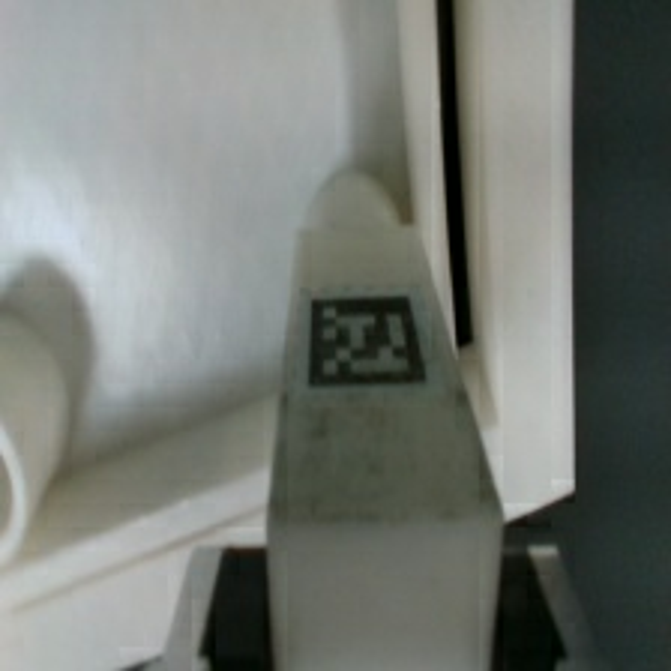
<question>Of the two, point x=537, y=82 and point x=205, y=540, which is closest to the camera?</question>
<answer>point x=537, y=82</answer>
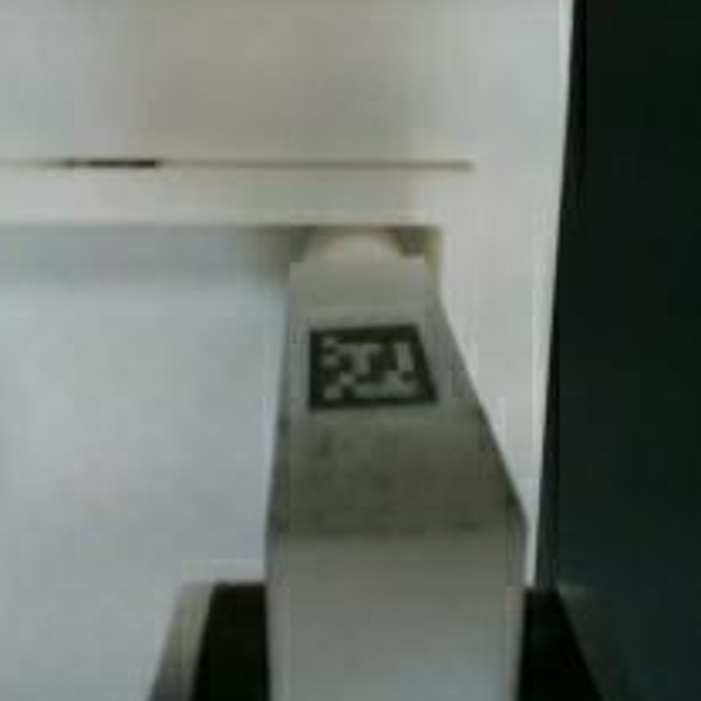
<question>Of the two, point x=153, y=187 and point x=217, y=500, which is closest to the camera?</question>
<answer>point x=153, y=187</answer>
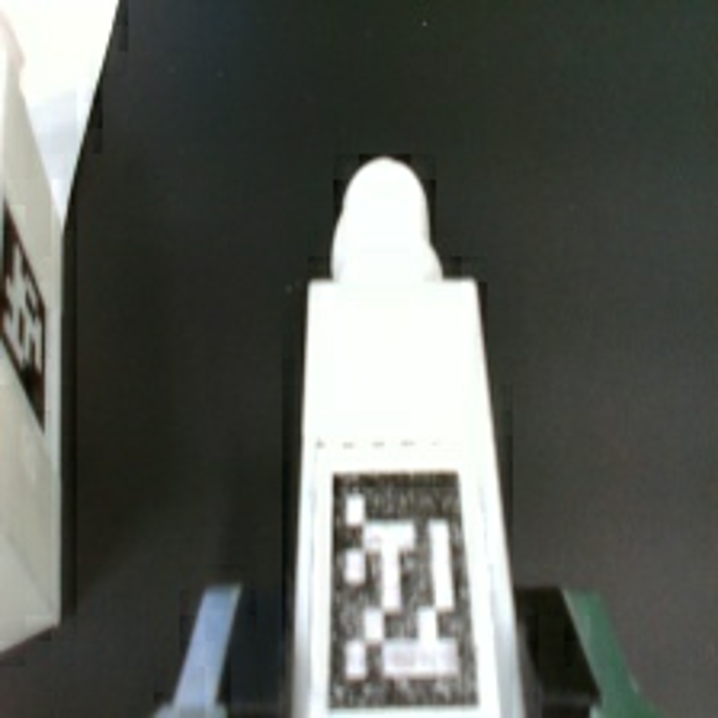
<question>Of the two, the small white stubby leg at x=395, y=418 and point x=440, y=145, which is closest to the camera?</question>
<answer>small white stubby leg at x=395, y=418</answer>
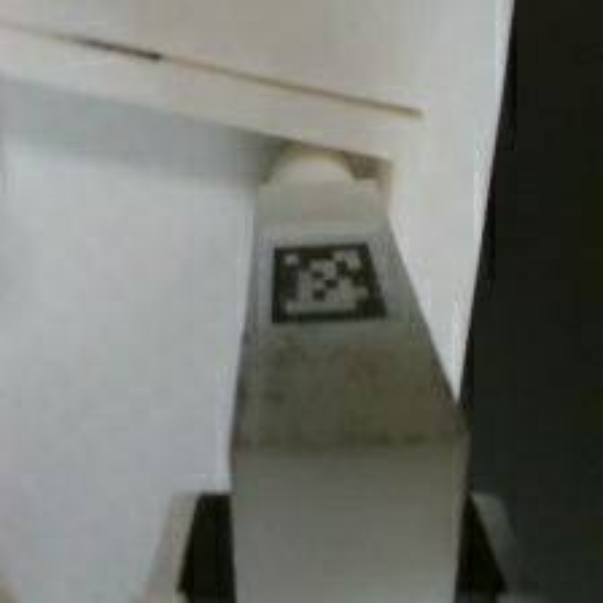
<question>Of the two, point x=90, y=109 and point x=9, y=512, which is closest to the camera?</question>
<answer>point x=90, y=109</answer>
